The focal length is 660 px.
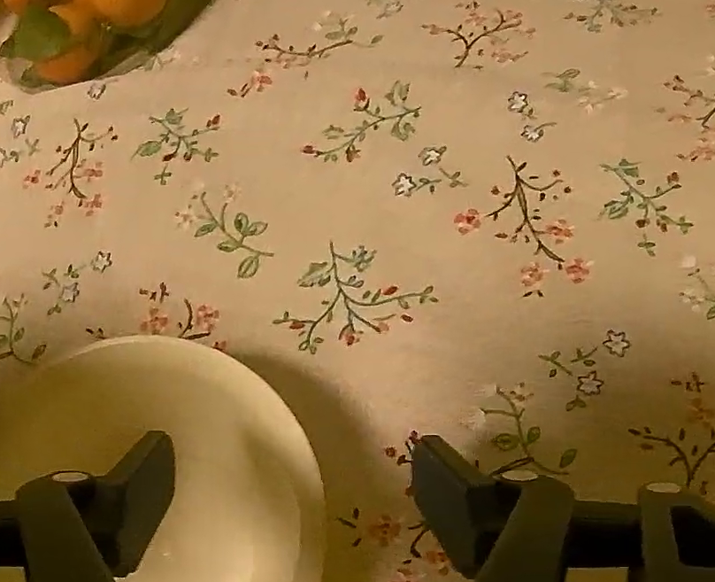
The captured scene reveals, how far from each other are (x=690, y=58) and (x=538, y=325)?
6.76 inches

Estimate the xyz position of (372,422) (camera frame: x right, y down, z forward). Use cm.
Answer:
(0.5, 4.3, 21.3)

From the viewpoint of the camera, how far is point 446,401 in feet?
0.702

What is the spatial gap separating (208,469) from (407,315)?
87mm

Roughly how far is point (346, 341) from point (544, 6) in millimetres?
205

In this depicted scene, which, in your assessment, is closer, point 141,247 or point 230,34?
point 141,247

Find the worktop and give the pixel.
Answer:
(382,197)

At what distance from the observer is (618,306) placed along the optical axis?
0.224 meters

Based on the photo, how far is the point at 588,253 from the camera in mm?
236

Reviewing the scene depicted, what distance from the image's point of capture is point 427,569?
188 mm

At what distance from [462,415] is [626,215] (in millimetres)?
105

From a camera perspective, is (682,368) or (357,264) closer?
(682,368)

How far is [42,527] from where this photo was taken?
7.4cm

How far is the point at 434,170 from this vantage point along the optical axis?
10.16 inches

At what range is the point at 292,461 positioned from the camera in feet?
0.553

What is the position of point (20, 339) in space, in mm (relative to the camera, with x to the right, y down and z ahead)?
(-135, 20, 239)

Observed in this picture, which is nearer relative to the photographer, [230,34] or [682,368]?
[682,368]

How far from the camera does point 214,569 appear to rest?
190 mm
